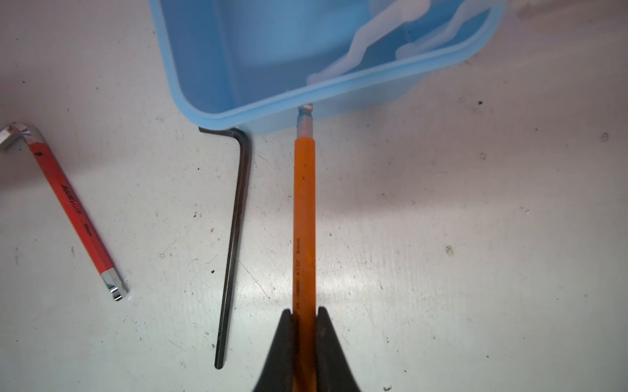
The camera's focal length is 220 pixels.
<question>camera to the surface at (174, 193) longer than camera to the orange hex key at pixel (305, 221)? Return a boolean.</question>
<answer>true</answer>
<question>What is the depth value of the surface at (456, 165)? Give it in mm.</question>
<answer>Somewhere near 164mm.</answer>
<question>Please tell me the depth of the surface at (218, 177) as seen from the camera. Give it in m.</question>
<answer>About 0.188m.</answer>
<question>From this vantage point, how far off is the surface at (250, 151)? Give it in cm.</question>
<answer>Its depth is about 18.1cm.</answer>
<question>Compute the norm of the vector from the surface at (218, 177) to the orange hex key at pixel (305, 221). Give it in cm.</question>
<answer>The distance is about 12.7cm.</answer>
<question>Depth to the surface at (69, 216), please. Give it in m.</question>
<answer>Roughly 0.201m.</answer>
